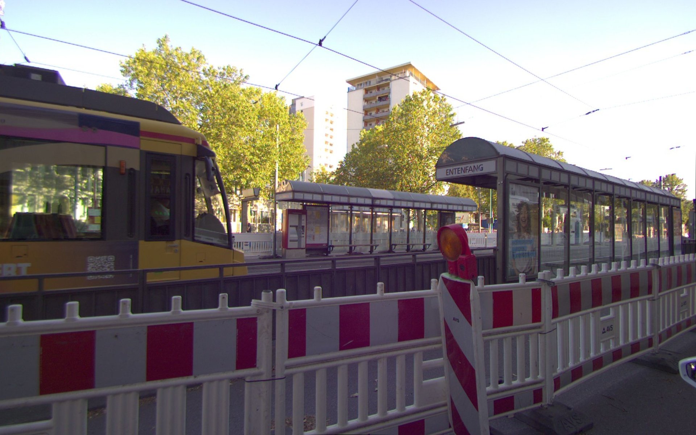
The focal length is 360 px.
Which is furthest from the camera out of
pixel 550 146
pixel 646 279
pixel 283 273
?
pixel 550 146

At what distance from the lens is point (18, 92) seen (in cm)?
458

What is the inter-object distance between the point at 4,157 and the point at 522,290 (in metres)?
8.37

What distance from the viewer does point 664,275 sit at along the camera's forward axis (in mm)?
4294

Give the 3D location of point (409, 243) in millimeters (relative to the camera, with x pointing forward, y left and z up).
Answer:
(20224, -3311, -1243)

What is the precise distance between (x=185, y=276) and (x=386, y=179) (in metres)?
48.3

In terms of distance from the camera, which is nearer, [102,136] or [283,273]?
[102,136]

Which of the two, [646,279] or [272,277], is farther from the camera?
[272,277]

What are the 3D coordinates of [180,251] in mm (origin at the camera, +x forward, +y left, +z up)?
(5595, 2669, -466)

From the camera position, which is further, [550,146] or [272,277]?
[550,146]

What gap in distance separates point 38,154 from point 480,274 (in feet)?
22.2

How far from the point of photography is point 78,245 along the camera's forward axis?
4.76m

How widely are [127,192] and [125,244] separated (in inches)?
28.2

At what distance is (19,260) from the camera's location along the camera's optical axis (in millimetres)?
4401

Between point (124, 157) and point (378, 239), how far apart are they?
47.6ft

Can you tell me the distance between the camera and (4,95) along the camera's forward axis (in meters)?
4.49

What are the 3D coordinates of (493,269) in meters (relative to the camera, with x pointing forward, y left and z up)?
(6.64, -2.66, -0.88)

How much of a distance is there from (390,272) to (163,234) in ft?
11.5

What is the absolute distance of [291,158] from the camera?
129 feet

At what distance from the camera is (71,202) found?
4.73 m

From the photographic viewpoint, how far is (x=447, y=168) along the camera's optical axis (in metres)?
7.63

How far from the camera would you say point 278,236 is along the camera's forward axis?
50.0 feet

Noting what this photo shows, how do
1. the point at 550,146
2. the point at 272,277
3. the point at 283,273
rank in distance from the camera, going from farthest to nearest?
the point at 550,146 → the point at 283,273 → the point at 272,277
